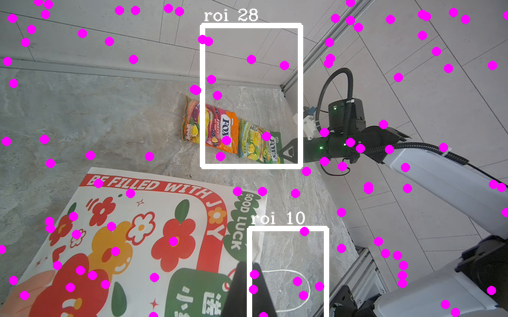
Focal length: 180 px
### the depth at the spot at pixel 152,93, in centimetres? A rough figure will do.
46 centimetres

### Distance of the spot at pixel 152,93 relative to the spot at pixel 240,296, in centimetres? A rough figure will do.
51 centimetres

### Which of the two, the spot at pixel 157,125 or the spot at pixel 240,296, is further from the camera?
the spot at pixel 157,125

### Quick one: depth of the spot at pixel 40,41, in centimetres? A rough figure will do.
35 centimetres

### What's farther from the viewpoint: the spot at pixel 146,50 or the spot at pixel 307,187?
the spot at pixel 307,187

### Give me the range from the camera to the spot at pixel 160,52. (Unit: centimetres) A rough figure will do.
46 centimetres

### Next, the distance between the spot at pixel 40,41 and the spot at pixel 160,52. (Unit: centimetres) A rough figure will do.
22 centimetres

